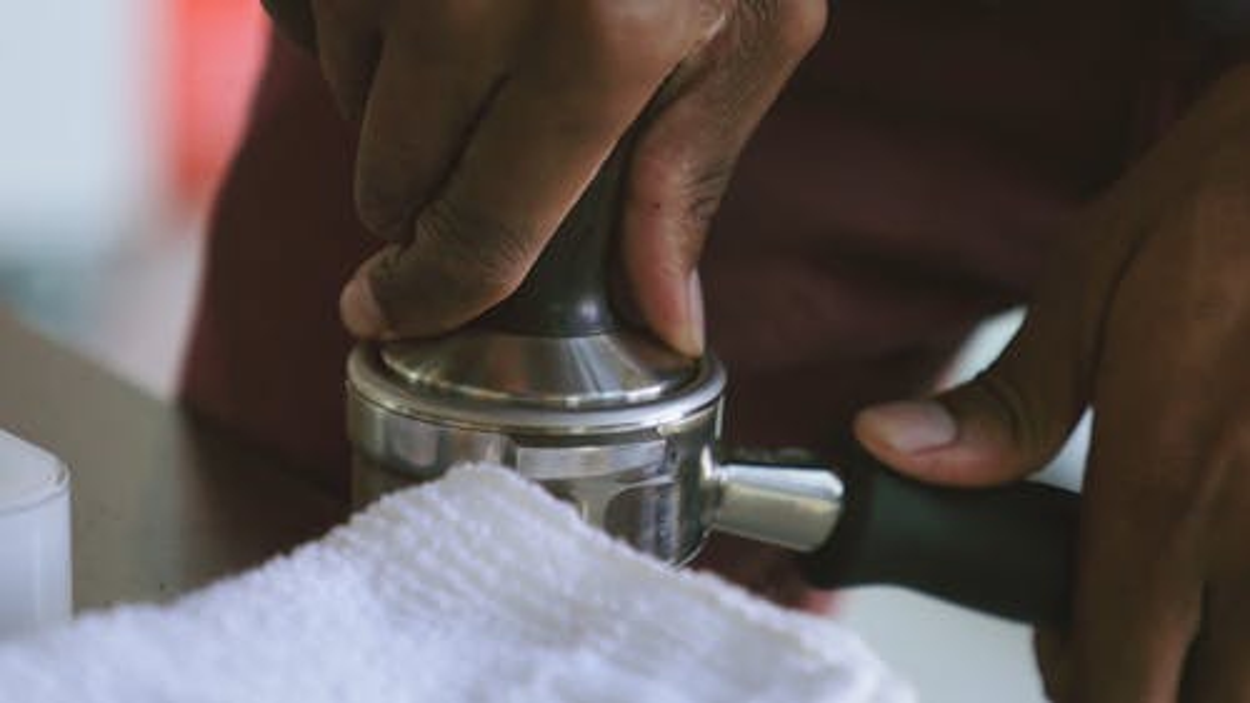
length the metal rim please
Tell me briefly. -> 6.6 cm.
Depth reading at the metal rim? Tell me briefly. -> About 47.1 cm from the camera.
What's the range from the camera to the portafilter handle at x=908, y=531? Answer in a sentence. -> The camera is 52.1 cm from the portafilter handle at x=908, y=531.
